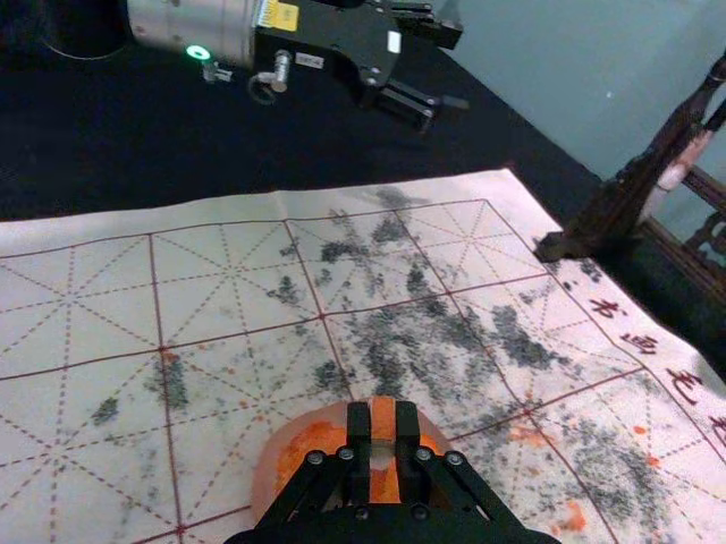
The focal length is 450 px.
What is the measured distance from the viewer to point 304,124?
46.9cm

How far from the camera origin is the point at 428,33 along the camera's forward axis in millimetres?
336

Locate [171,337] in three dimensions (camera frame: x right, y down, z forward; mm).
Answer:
(-113, 39, 268)

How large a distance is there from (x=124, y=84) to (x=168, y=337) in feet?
1.112

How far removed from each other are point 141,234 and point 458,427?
25.4 centimetres

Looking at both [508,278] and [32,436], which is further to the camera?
[508,278]

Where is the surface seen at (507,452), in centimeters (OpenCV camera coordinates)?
(8.2, 10.1, 24.8)

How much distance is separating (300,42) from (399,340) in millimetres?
206

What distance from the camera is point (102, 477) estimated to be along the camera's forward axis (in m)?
0.209

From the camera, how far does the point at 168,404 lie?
0.239 m

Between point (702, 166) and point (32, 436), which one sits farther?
point (702, 166)

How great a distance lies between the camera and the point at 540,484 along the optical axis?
0.775 ft

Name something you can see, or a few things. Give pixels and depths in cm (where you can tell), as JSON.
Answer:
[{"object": "small orange-ended block", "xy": [382, 418]}, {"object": "dish", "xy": [270, 475], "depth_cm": 20.5}]

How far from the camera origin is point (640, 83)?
0.438 meters

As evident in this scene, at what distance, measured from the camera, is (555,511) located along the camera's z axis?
0.227 metres

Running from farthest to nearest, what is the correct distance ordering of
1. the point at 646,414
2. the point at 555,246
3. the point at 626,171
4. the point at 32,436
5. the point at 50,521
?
the point at 555,246 > the point at 626,171 > the point at 646,414 > the point at 32,436 > the point at 50,521

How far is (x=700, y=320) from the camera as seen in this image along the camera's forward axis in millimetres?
347

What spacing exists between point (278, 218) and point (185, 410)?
17.1 centimetres
